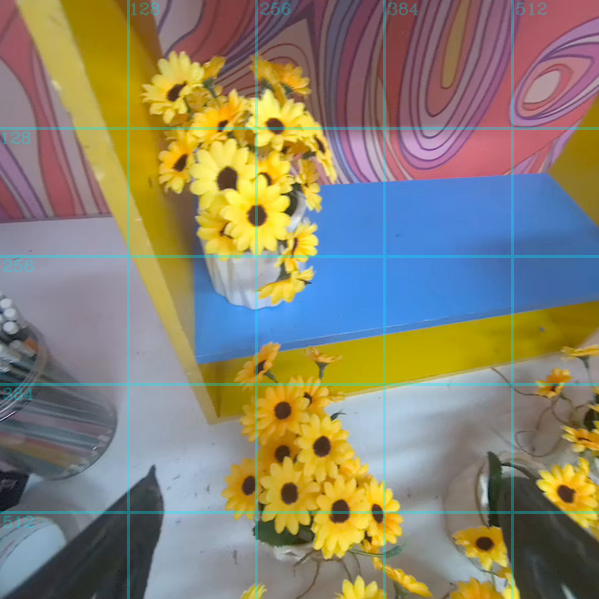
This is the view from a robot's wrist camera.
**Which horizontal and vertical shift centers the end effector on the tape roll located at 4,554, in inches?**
Left 11.1 inches, down 9.0 inches.

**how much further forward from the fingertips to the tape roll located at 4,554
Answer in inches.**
~4.4 inches.

